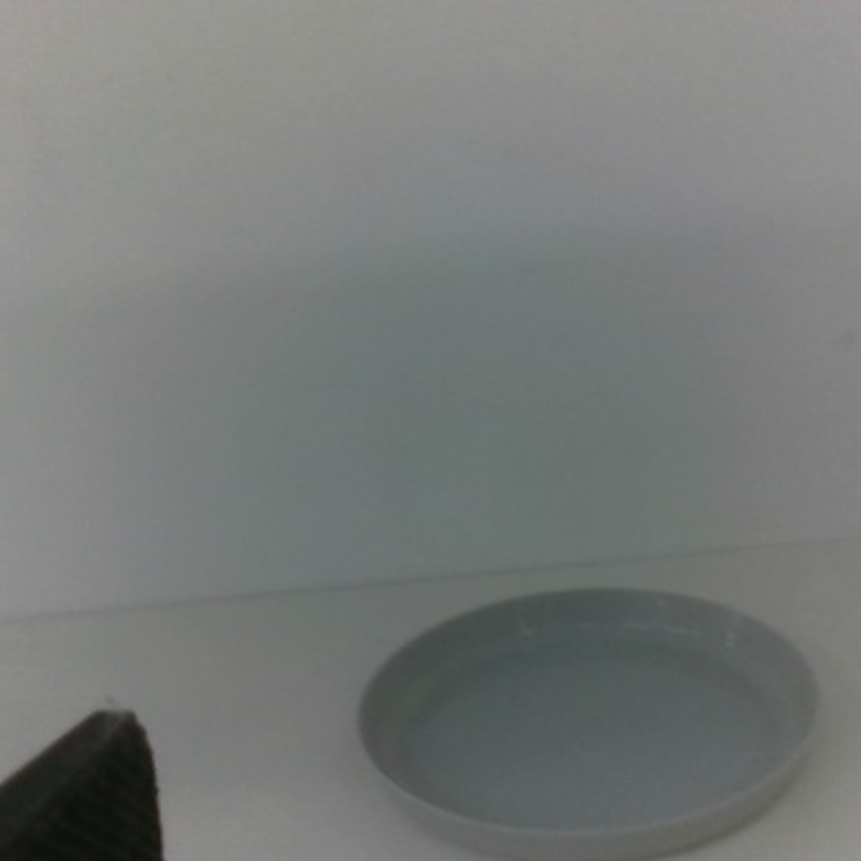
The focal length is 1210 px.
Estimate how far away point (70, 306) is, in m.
0.608
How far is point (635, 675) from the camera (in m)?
0.535
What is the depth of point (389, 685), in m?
0.528
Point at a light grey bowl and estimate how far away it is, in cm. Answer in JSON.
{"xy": [592, 720], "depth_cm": 50.7}
